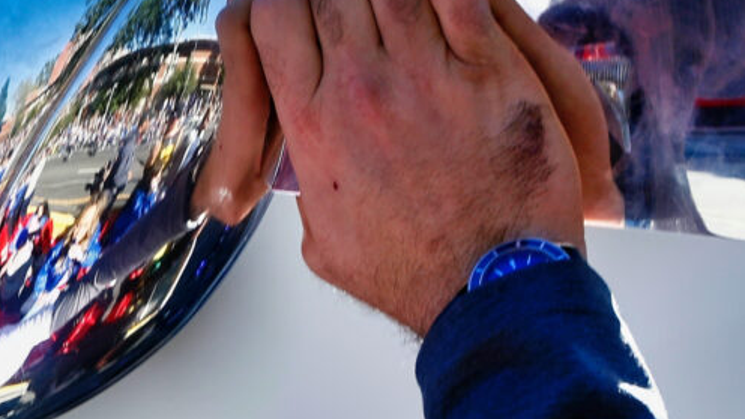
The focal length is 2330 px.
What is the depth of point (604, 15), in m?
0.963
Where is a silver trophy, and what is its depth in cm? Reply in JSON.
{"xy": [666, 47], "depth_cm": 95.6}
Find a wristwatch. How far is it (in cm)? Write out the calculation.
Position in the image: (517, 260)
Edge pixels: (467, 277), (579, 250)
Size in the image = sqrt((579 - 467)^2 + (277 - 250)^2) = 115 px
True size: about 4.4 cm
Depth = focal length * true size / size in the image = 2330 * 4.4 / 115 = 89.1 cm
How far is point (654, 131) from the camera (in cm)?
97.3
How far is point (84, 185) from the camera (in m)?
0.986
